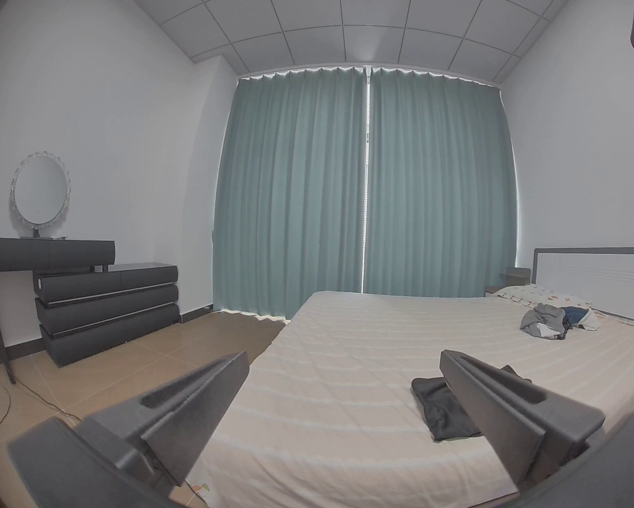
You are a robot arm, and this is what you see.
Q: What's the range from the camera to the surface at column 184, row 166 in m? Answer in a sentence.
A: Its depth is about 1.78 m.
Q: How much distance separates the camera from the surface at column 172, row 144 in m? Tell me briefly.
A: Maybe 1.81 m.
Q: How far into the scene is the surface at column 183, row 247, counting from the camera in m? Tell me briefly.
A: Maybe 1.83 m.
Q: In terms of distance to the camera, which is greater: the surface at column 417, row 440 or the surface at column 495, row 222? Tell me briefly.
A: Farther: the surface at column 495, row 222
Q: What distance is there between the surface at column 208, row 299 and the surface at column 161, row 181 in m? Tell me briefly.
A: Somewhere around 1.33 m.
